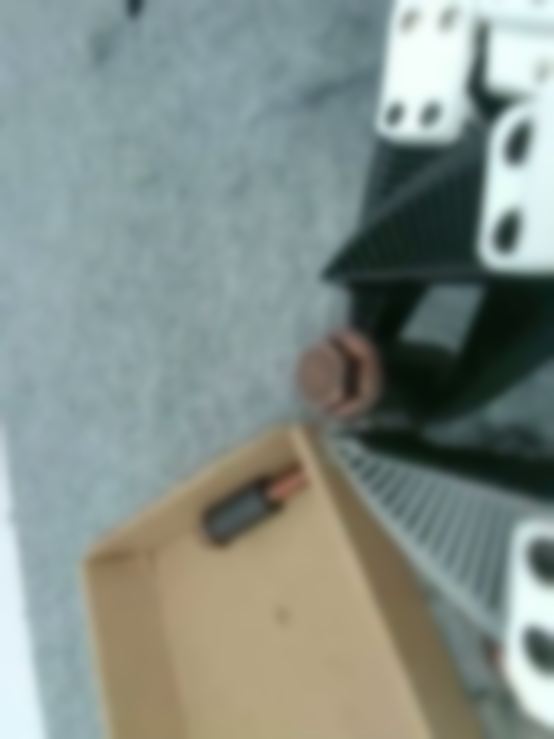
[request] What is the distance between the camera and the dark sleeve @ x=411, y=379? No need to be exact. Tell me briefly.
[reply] 116 millimeters.
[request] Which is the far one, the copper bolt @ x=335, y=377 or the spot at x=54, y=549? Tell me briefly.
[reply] the spot at x=54, y=549
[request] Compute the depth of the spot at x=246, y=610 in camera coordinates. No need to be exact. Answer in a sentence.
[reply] I'd say 238 millimeters.
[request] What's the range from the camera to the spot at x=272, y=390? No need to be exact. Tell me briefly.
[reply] Somewhere near 248 millimeters.
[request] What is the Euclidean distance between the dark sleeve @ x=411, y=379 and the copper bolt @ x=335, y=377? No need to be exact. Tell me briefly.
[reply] Estimated: 20 millimeters.
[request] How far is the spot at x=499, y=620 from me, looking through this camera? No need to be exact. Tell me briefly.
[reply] 77 millimeters, roughly.
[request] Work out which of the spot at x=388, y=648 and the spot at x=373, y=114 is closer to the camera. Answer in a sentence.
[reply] The spot at x=388, y=648 is in front.
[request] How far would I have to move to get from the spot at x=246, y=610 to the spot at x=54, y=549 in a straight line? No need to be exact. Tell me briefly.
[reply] Roughly 170 millimeters.
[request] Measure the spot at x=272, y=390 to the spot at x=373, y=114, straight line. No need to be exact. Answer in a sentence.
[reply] That's roughly 132 millimeters.
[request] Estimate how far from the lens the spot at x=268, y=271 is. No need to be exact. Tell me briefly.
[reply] Around 259 millimeters.
